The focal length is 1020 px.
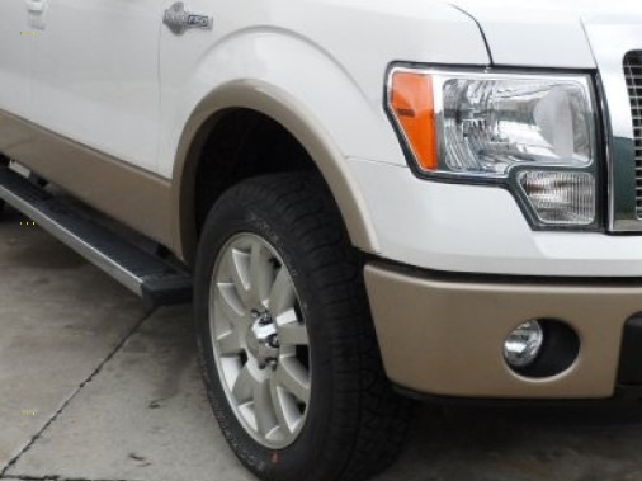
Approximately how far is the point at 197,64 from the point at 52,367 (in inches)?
55.9

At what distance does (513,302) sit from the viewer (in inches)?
85.1

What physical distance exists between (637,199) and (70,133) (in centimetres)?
240

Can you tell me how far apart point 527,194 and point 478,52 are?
0.32m

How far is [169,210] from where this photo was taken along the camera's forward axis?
126 inches

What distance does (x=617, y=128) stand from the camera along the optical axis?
2.16 metres

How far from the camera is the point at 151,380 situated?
3.67 meters

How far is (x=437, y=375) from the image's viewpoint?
2.24 metres

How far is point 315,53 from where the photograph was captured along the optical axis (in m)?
2.48

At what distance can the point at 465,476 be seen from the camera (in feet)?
9.56

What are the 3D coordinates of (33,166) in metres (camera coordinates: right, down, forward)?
(-1.22, -0.31, 4.51)

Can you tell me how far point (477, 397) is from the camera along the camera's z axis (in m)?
2.27

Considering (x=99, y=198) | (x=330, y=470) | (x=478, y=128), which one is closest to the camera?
(x=478, y=128)

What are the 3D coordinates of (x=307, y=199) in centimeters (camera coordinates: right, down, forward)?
(-3, -10, 259)

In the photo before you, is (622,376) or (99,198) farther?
(99,198)

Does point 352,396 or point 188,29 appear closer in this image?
point 352,396

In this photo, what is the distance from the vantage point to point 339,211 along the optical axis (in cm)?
253

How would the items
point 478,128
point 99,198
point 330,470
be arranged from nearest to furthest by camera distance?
point 478,128 → point 330,470 → point 99,198

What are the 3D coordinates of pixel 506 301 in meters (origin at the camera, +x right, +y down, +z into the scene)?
(0.40, 0.13, 2.16)

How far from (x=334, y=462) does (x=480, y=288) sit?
69 centimetres

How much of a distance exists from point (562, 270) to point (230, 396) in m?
1.19

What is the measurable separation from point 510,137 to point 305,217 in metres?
0.60

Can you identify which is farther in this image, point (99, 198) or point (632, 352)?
point (99, 198)
